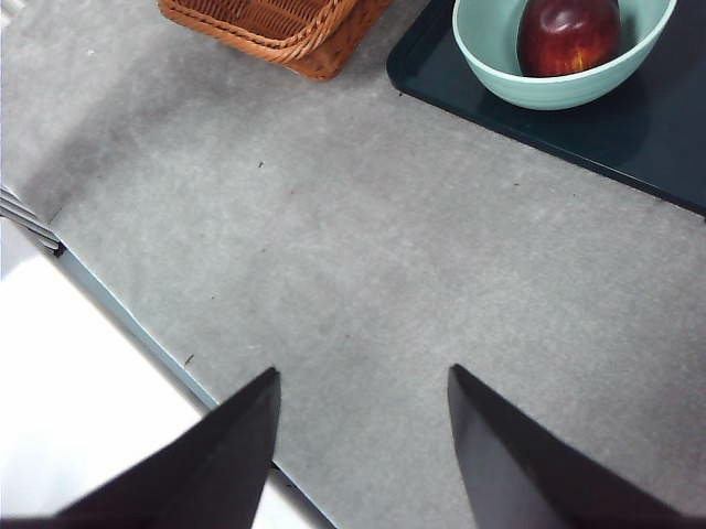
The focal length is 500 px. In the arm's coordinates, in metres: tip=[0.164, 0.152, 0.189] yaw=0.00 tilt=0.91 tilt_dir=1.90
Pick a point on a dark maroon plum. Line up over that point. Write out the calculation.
Dark maroon plum: pixel (569, 35)
Going straight down, the gripper lands at: (480, 455)
Offset right in the image ≈ 0.080 m
Offset up in the image ≈ 0.213 m
Image right, in the arm's axes = (cos(yaw), sin(yaw)) = (cos(0.00), sin(0.00)) = (1.000, 0.000)
Image up, in the arm's axes = (-sin(yaw), cos(yaw)) = (0.000, 1.000)
Move = offset right * image right + offset up * image up = 0.080 * (1.000, 0.000) + 0.213 * (0.000, 1.000) = (0.080, 0.213) m
Target = tip + move = (0.164, 0.152) + (0.080, 0.213) = (0.244, 0.365) m
Length of the move = sqrt(0.080^2 + 0.213^2) = 0.228 m
Lined up to begin with (within 0.02 m)? 0.228 >= 0.02, so no
